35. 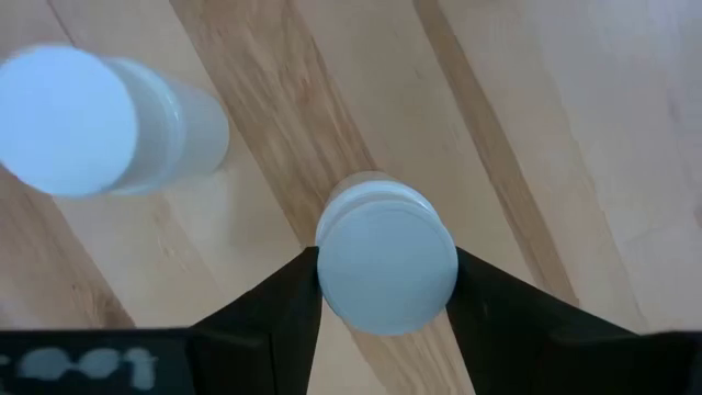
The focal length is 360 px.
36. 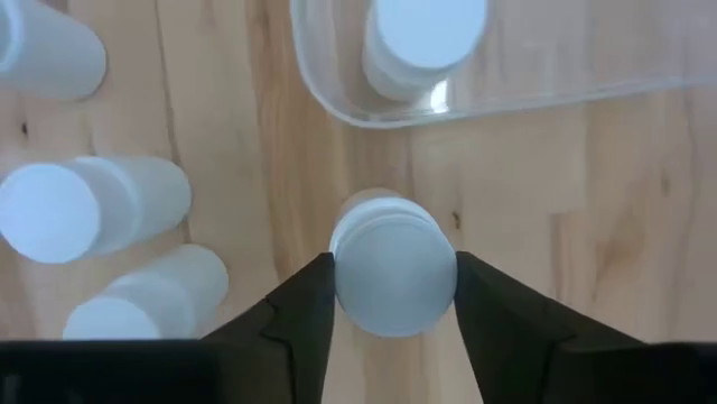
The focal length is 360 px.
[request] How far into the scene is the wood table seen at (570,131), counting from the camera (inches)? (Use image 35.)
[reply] Approximately 6.3 inches
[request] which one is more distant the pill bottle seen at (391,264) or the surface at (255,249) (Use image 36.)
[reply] The surface at (255,249)
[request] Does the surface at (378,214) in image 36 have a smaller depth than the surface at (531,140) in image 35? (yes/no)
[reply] Yes
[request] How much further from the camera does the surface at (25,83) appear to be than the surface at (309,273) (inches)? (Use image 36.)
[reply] Approximately 2.4 inches
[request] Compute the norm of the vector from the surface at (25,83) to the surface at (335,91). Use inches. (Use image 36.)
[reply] Approximately 5.2 inches
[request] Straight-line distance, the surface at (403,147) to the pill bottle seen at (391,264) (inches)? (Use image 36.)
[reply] Approximately 4.1 inches
